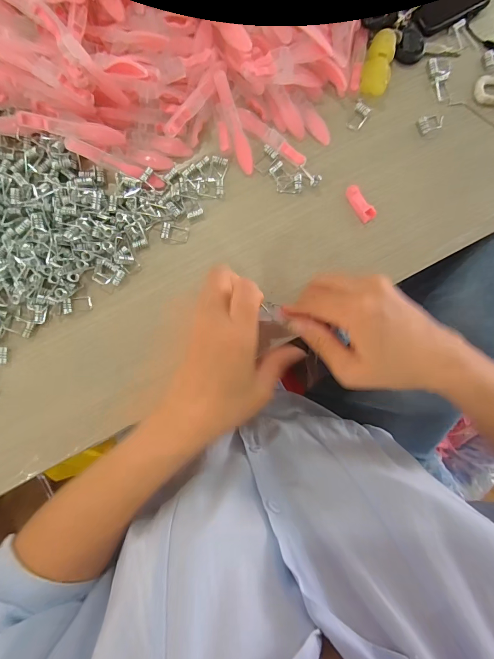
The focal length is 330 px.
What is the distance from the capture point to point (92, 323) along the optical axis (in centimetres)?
28.8

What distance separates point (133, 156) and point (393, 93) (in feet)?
0.81

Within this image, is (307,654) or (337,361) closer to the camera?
(307,654)

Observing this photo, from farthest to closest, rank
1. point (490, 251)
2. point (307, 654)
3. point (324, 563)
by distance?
1. point (490, 251)
2. point (324, 563)
3. point (307, 654)

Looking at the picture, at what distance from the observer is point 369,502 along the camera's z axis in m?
0.22

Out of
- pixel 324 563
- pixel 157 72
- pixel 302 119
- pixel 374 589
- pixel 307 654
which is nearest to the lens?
pixel 307 654

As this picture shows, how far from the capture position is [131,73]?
25.6 cm

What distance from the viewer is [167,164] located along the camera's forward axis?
0.971 ft

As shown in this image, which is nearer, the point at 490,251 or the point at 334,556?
the point at 334,556

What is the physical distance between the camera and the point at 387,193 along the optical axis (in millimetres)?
312

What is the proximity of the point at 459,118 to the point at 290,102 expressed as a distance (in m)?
0.16

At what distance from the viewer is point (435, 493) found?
21.5 cm

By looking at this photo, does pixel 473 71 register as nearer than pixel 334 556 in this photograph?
No

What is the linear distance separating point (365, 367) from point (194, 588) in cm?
16.5

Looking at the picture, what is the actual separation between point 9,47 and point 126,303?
0.674ft

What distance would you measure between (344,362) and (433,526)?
110mm

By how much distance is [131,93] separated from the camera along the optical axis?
267mm

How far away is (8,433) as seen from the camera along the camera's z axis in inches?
11.10

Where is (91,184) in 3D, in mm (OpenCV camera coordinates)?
(-130, -121, 279)

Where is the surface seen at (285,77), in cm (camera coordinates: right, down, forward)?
(3.2, -20.8, 27.5)

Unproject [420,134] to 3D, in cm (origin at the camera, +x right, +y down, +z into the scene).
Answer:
(16.2, -18.2, 31.2)

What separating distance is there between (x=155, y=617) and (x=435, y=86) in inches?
18.09

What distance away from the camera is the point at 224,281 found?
246 mm
